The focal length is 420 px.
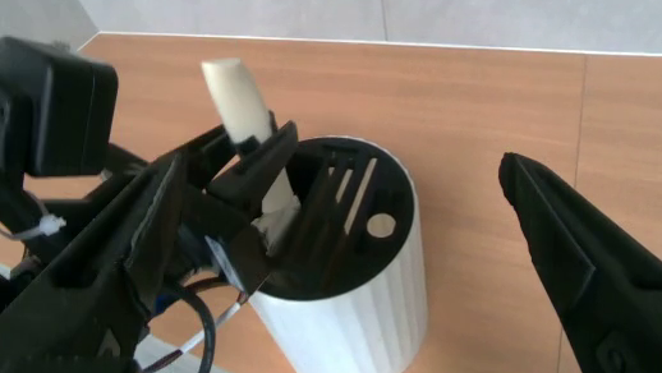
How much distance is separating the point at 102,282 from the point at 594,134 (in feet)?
1.928

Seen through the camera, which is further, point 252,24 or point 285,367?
point 252,24

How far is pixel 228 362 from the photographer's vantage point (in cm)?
44.1

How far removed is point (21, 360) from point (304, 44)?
2.663 ft

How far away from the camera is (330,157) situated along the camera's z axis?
334mm

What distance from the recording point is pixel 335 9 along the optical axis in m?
0.728

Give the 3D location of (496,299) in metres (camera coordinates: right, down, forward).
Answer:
(0.165, 0.113, 0.425)

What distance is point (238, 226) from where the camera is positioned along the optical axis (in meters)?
0.226

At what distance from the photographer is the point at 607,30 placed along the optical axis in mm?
591

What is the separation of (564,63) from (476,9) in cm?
15.3

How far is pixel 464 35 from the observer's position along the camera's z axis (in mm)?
676

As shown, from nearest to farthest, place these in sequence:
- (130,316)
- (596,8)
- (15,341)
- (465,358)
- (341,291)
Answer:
(15,341), (130,316), (341,291), (465,358), (596,8)

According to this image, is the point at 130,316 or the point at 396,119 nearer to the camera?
the point at 130,316

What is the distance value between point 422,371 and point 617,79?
0.477 meters

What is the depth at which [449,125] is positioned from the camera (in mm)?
587

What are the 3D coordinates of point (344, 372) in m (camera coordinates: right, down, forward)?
(0.010, 0.152, 0.344)

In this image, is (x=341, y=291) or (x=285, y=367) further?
(x=285, y=367)

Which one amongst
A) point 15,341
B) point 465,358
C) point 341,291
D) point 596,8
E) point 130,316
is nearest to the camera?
point 15,341

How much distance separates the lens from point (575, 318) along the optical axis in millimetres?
91

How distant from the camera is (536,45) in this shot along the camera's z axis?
64.4 cm

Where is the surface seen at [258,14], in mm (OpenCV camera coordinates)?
(-144, -339, 801)

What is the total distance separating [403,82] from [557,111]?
0.745 feet

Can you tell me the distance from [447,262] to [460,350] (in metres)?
0.094
